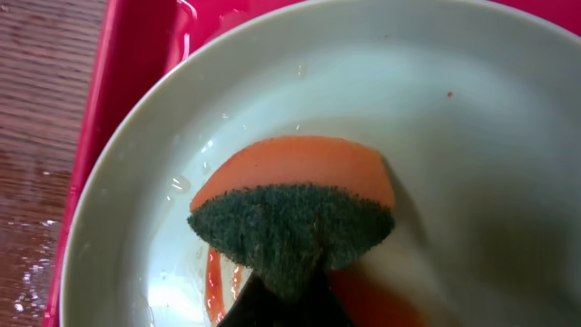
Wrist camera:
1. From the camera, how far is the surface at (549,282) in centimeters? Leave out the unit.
9.6
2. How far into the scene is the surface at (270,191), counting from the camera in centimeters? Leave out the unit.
7.0
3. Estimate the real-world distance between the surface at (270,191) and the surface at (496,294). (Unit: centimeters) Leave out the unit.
8.7
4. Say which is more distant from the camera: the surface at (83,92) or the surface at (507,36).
surface at (83,92)
